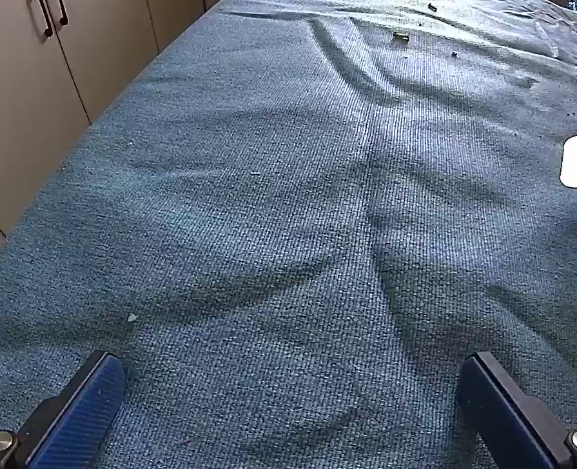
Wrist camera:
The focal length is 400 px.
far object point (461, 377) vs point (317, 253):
point (317, 253)
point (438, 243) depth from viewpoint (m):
0.130
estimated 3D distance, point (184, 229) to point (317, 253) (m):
0.046
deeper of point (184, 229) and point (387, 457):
point (184, 229)
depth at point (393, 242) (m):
0.130
